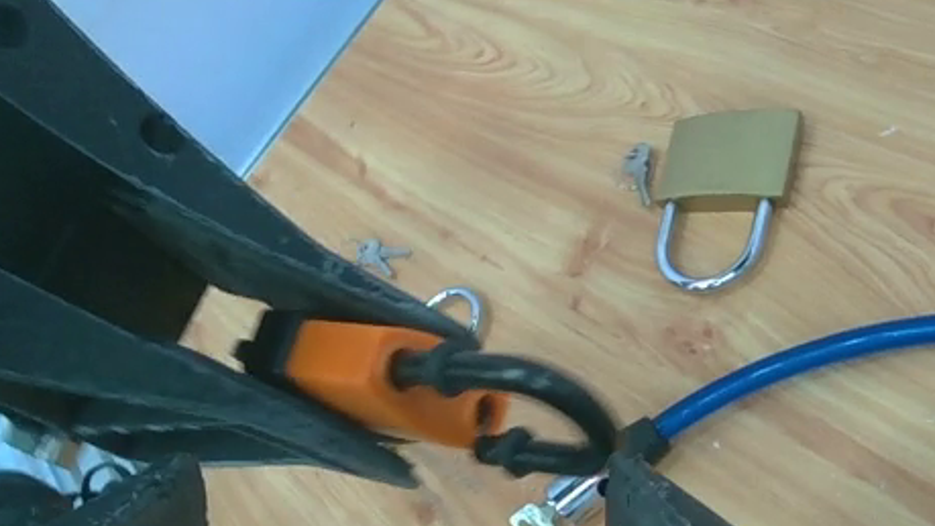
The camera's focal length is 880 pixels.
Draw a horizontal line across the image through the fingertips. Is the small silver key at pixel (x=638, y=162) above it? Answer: Yes.
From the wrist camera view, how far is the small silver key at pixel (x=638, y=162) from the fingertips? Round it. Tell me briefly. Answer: From the end effector fingertips to the small silver key at pixel (x=638, y=162) it is 39cm.
